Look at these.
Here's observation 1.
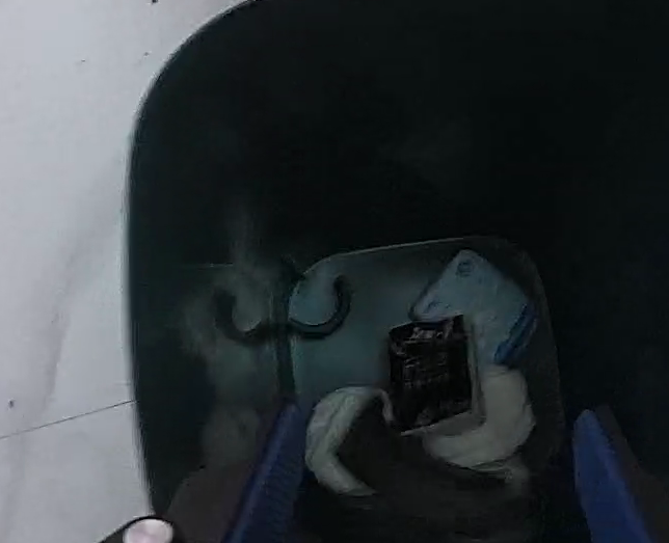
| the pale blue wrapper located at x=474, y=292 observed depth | 41.3 cm |
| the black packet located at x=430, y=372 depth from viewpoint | 38.6 cm |
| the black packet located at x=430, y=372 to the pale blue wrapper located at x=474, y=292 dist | 6.5 cm |
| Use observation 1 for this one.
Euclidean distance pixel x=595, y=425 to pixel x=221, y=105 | 14.5 cm |
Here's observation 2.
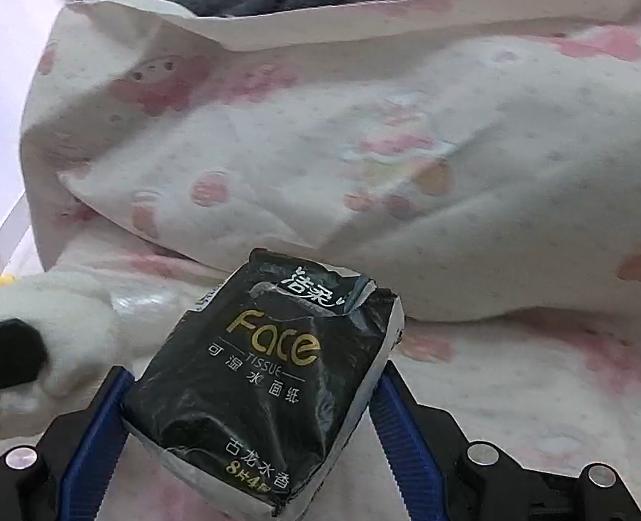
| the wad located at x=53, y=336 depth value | 10.2 cm |
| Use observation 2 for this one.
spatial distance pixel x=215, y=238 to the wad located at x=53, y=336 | 13.7 cm |
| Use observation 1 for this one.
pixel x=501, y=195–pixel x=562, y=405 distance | 15.2 cm |
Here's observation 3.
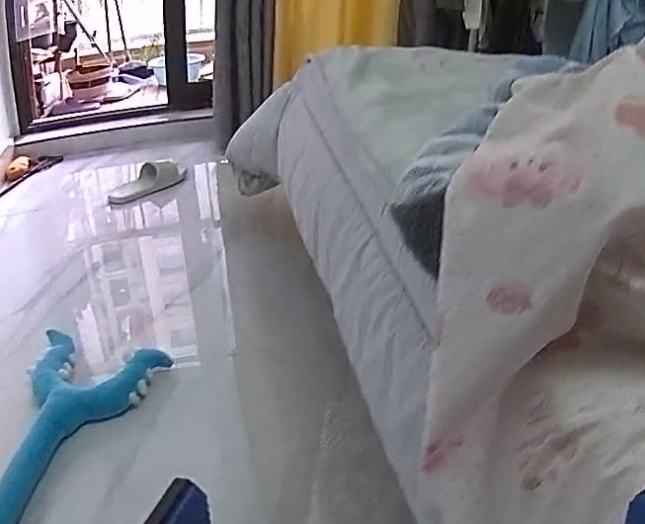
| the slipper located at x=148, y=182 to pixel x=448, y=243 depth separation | 129.1 cm |
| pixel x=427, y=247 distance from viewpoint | 42.9 cm |
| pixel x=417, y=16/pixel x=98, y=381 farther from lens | pixel x=417, y=16 |
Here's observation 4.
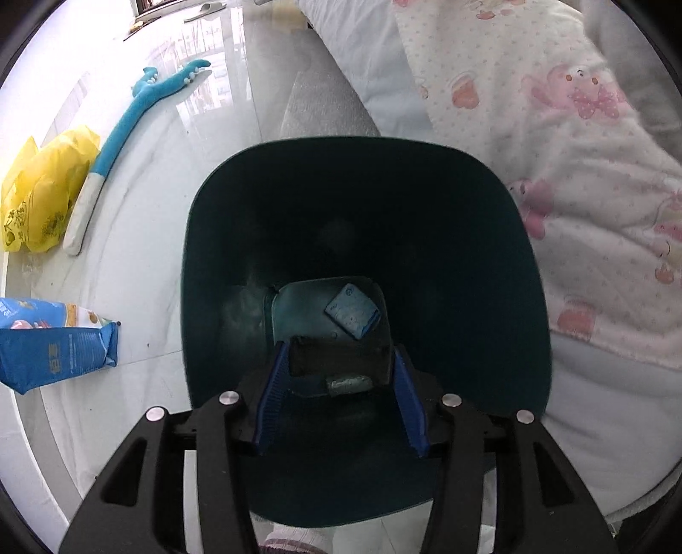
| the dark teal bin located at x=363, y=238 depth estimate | 28.6 cm |
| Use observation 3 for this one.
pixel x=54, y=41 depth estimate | 253.4 cm |
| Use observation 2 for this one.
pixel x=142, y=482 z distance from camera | 16.8 cm |
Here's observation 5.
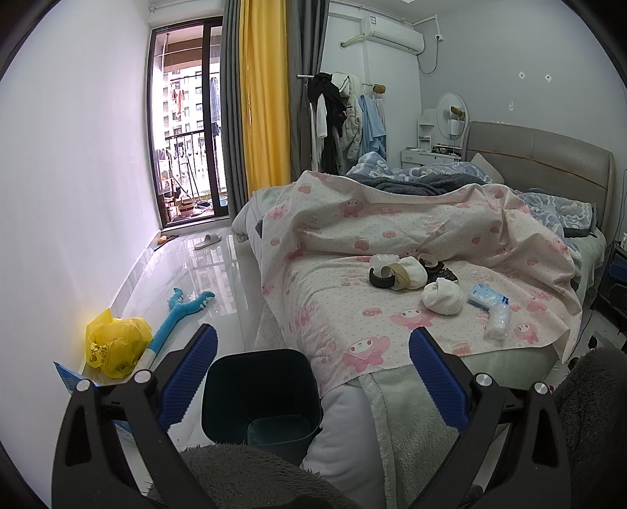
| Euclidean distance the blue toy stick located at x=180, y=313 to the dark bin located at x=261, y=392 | 67.1 cm |
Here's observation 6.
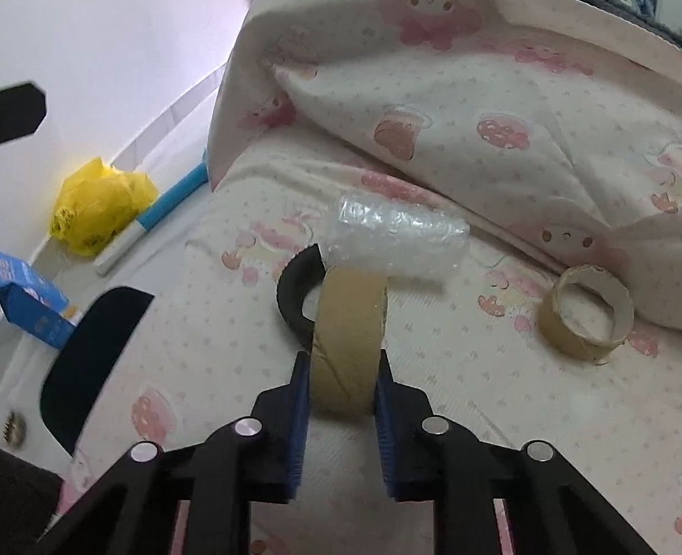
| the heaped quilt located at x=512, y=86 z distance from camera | 15.4 cm |
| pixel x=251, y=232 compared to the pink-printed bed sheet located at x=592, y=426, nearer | the pink-printed bed sheet located at x=592, y=426 |
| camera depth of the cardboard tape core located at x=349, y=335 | 10.5 cm |
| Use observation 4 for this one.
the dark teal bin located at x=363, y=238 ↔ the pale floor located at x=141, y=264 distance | 38.5 cm |
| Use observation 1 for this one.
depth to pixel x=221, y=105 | 19.4 cm |
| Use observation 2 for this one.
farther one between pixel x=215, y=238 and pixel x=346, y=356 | pixel x=215, y=238 |
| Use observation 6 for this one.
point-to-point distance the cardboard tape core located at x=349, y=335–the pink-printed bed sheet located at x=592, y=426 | 11.9 cm |
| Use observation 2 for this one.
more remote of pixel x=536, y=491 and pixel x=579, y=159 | pixel x=579, y=159 |
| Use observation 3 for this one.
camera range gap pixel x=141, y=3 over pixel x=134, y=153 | 78.6 cm |
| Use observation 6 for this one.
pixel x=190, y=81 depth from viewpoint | 132.1 cm |
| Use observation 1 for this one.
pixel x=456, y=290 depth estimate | 41.4 cm |
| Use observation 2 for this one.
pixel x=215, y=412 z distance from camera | 9.3 cm |
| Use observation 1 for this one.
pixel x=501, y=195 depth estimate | 37.6 cm |
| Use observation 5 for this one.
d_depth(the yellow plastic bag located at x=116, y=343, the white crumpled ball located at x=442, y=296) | 32.8 cm |
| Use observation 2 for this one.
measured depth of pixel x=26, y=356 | 9.5 cm |
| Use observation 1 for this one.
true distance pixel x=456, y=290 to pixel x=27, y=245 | 32.2 cm |
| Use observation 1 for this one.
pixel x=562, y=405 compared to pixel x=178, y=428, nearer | pixel x=178, y=428 |
